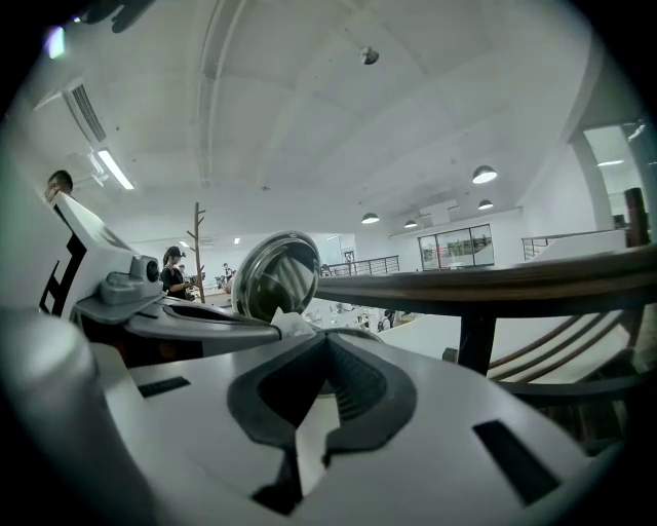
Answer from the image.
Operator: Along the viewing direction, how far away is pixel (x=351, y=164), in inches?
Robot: I'd estimate 138.5 in.
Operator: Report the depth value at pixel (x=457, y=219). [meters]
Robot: That's 4.606 m.
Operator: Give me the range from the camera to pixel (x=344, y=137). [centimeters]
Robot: Its depth is about 268.6 cm.
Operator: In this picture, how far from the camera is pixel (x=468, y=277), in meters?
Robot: Roughly 0.197 m.
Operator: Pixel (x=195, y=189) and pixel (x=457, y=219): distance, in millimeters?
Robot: The distance is about 8260 mm.
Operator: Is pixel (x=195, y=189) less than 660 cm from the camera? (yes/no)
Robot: yes
